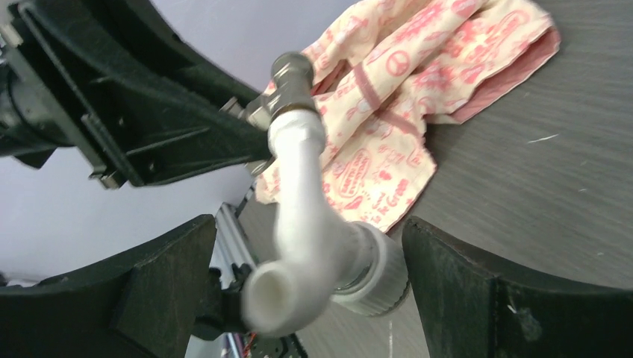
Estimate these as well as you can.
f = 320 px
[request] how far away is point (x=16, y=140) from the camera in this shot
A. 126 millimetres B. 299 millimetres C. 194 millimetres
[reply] C
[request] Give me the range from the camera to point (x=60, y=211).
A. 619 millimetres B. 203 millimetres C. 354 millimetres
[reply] A
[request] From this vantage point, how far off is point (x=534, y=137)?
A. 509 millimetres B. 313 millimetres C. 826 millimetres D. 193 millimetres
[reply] B
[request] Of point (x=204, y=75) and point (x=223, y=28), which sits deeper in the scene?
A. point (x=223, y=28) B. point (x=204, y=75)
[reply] A
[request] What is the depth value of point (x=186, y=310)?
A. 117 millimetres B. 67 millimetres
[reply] A
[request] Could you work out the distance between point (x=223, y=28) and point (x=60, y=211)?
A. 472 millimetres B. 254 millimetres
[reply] A
